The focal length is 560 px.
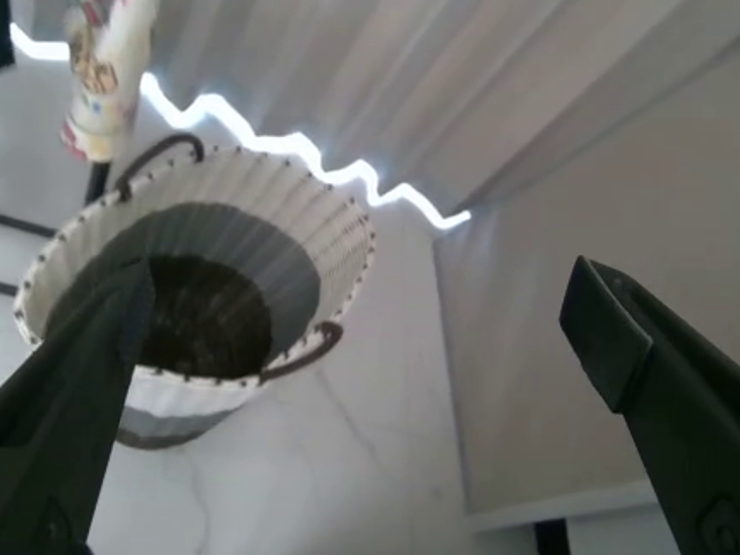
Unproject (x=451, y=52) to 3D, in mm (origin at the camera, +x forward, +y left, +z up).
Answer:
(1320, -183, 521)

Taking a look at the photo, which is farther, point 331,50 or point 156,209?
point 331,50

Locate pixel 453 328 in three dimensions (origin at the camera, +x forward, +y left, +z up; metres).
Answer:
(1.528, -0.217, -0.136)

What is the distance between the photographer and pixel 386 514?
1.201 m

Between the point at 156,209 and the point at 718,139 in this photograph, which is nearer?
the point at 156,209

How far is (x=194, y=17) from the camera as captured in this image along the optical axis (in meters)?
1.220

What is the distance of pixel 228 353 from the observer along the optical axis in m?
1.111

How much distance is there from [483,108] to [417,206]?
13.68 inches

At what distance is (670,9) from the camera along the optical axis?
46.09 inches

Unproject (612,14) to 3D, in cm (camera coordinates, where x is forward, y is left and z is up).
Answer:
(121.1, -49.8, 54.5)

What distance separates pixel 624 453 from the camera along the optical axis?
1.064 m

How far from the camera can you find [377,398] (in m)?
1.315

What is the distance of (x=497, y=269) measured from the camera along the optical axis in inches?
58.08

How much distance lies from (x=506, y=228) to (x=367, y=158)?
0.434 metres

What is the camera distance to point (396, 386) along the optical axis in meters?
1.357

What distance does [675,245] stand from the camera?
1.123 meters

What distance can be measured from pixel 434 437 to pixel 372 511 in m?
0.251

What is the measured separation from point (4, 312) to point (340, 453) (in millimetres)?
728

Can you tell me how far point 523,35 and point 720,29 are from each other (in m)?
0.369

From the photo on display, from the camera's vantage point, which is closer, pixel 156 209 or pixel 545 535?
pixel 156 209

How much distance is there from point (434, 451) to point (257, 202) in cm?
75.1

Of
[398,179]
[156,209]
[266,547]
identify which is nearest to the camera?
[156,209]

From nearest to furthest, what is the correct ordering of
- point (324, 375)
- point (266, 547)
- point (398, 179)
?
point (266, 547)
point (324, 375)
point (398, 179)
